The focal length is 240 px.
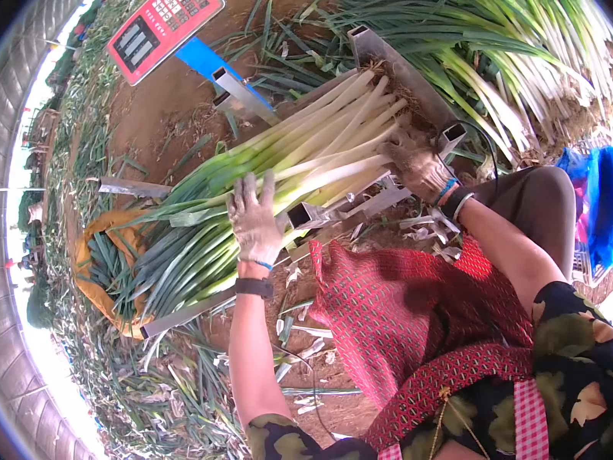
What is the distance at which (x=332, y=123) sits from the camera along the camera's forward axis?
1.517 ft

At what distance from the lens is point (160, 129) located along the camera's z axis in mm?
1052

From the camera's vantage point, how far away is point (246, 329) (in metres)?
0.323

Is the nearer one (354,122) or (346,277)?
(346,277)

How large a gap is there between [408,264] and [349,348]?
0.281 meters

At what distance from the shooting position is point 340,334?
32.8 centimetres

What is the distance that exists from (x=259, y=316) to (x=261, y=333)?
0.093 ft

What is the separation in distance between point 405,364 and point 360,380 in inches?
4.07

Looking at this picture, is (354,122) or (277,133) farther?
(277,133)

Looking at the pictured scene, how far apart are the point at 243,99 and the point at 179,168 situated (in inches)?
33.82

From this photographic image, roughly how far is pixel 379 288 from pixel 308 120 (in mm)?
378

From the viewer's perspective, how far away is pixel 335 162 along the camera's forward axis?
0.433 metres

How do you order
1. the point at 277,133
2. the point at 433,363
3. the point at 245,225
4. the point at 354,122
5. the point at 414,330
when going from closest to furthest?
the point at 433,363
the point at 414,330
the point at 245,225
the point at 354,122
the point at 277,133

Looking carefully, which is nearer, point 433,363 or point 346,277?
point 433,363

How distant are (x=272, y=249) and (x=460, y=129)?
1.210 ft

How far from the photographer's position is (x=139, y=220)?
0.576 meters

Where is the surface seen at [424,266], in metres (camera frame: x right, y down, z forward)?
(0.298, 0.092, 0.539)

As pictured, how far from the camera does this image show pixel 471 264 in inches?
18.76

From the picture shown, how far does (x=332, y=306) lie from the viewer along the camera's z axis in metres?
0.328

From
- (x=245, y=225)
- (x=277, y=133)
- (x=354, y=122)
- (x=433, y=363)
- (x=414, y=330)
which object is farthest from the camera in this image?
(x=277, y=133)

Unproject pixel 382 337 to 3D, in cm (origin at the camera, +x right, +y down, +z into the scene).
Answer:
(11.3, 16.2, 31.4)

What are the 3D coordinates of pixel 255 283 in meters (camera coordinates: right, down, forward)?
(-0.081, 0.084, 0.358)

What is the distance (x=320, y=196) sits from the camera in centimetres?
49.3
